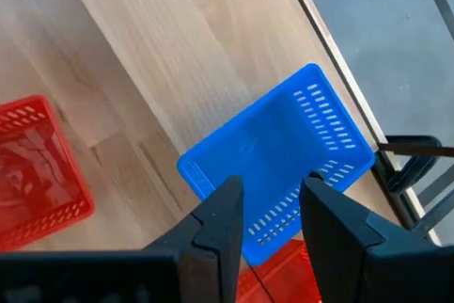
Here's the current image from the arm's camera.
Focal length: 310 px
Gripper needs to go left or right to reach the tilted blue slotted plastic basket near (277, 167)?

Right

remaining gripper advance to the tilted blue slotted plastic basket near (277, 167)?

~201 mm

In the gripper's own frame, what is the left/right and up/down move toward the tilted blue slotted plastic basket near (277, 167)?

Right 25 mm, down 93 mm

